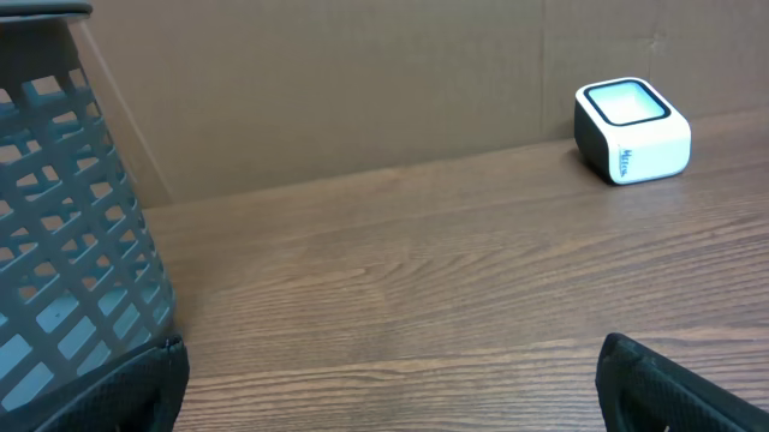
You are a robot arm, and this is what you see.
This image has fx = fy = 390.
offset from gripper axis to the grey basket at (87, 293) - left by 20 cm / down by 9 cm
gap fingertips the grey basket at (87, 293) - 26 cm
